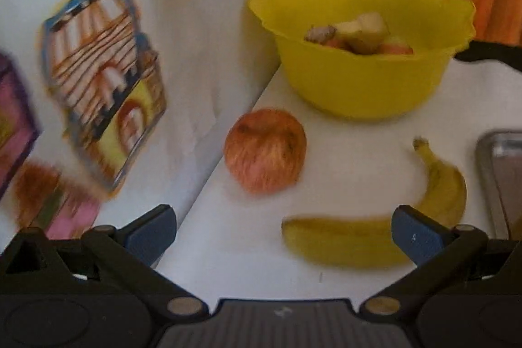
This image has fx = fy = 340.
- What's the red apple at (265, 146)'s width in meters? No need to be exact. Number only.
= 0.06
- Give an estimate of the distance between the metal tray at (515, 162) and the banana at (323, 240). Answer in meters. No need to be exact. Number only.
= 0.20
